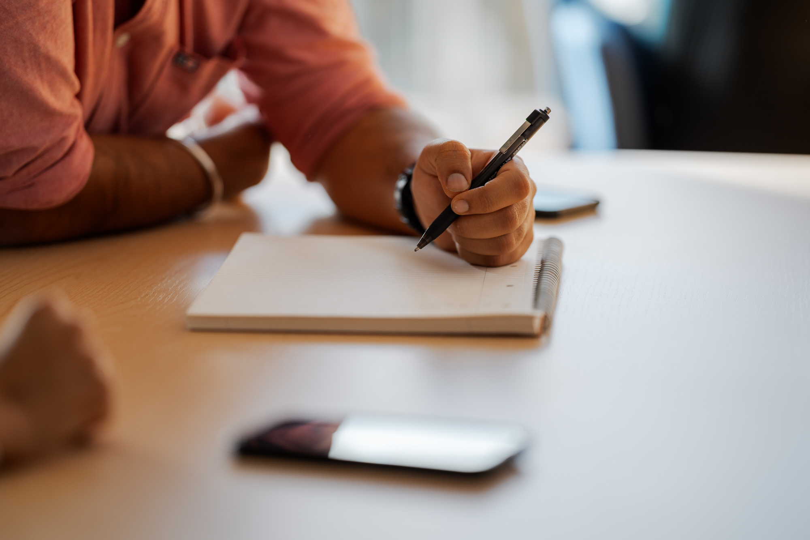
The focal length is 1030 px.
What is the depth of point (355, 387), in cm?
50.8
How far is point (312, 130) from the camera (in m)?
0.91
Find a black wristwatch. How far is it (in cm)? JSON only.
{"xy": [406, 200], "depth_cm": 73.8}
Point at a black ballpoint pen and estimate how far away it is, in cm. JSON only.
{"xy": [488, 172], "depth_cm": 65.4}
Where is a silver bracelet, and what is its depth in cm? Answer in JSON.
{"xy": [207, 169], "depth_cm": 86.4}
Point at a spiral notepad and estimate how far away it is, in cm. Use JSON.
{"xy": [376, 288], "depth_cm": 61.6}
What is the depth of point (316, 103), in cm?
90.2
